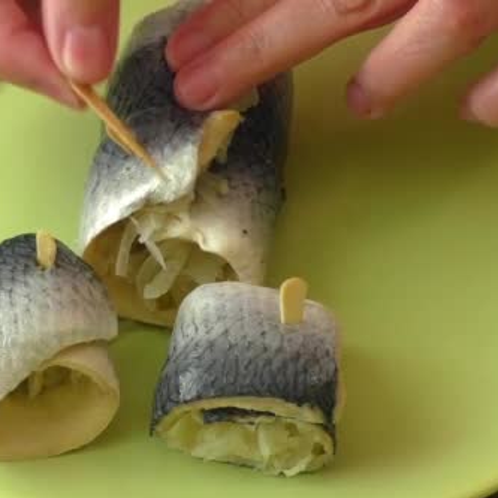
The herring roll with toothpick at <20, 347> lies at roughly 45.6 centimeters from the camera.
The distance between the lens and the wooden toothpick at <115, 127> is 46.4 centimeters.
